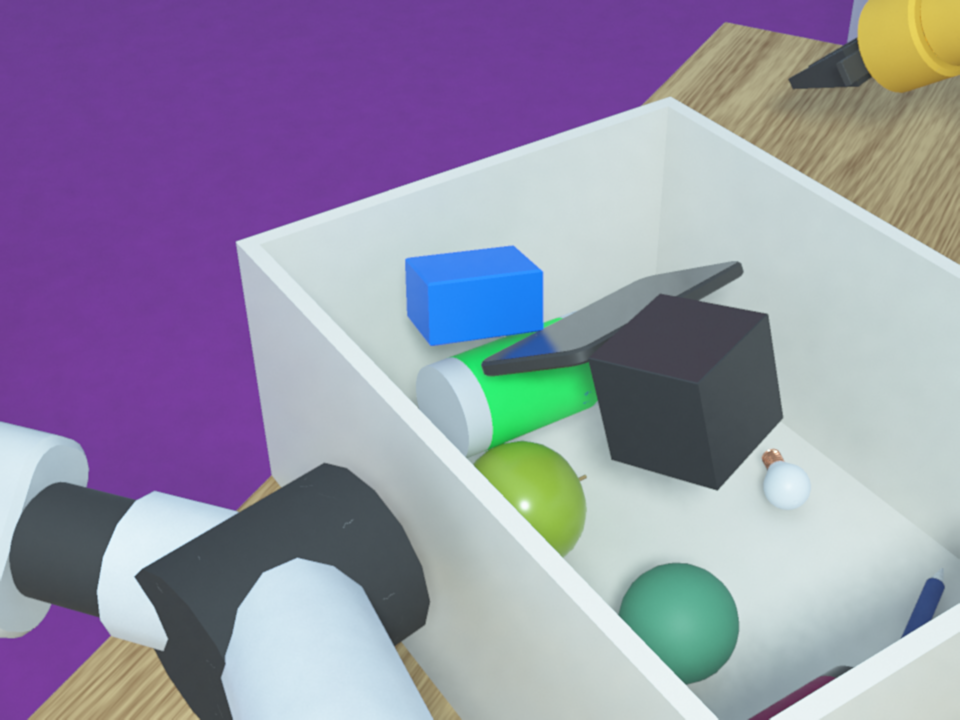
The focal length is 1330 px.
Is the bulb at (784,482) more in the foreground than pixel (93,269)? Yes
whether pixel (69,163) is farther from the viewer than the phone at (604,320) Yes
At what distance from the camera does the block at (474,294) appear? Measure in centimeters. About 70.2 cm
